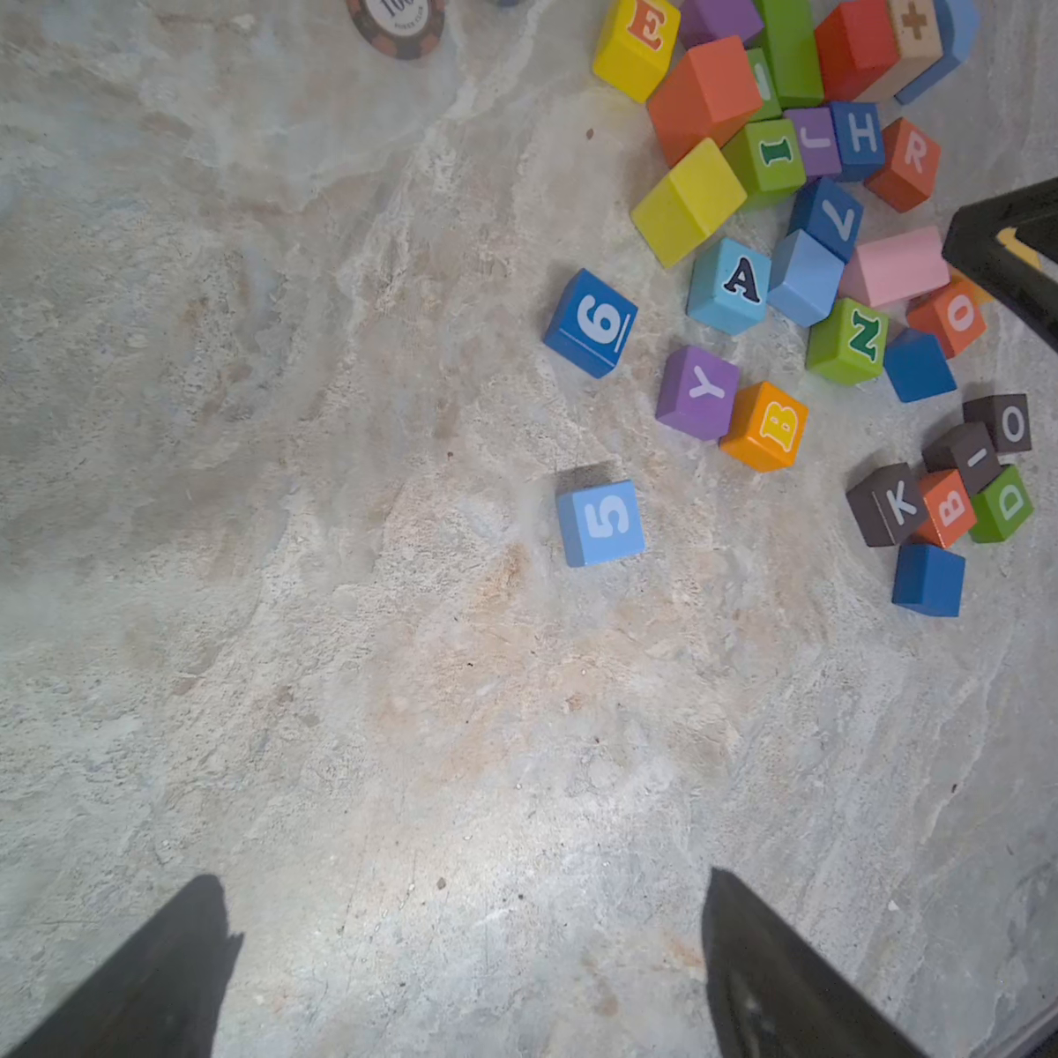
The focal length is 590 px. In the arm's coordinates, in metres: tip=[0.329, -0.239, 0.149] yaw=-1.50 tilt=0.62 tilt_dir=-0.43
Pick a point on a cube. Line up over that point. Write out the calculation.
Cube: pixel (696, 196)
Where the gripper would land: (353, 725)
Offset right in the picture ≈ 0.133 m
Offset up in the picture ≈ 0.199 m
Picture right, in the arm's axes = (cos(yaw), sin(yaw)) = (cos(-1.50), sin(-1.50)) = (0.071, -0.997)
Picture up, in the arm's axes = (-sin(yaw), cos(yaw)) = (0.997, 0.071)
Move = offset right · picture right + offset up · picture up = 0.133 · (0.071, -0.997) + 0.199 · (0.997, 0.071) = (0.208, -0.118) m
Goal = tip + move = (0.329, -0.239) + (0.208, -0.118) = (0.537, -0.357) m
Distance to move = √(0.208² + (-0.118)²) = 0.239 m
Already lined up (within 0.02 m)? 0.239 ≥ 0.02, so no
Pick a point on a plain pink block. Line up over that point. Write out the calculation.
Plain pink block: pixel (896, 270)
Where the gripper would land: (353, 725)
Offset right in the picture ≈ 0.264 m
Offset up in the picture ≈ 0.197 m
Picture right, in the arm's axes = (cos(yaw), sin(yaw)) = (cos(-1.50), sin(-1.50)) = (0.071, -0.997)
Picture up, in the arm's axes = (-sin(yaw), cos(yaw)) = (0.997, 0.071)
Move = offset right · picture right + offset up · picture up = 0.264 · (0.071, -0.997) + 0.197 · (0.997, 0.071) = (0.215, -0.249) m
Goal = tip + move = (0.329, -0.239) + (0.215, -0.249) = (0.544, -0.488) m
Distance to move = √(0.215² + (-0.249)²) = 0.329 m
Already lined up (within 0.02 m)? 0.329 ≥ 0.02, so no
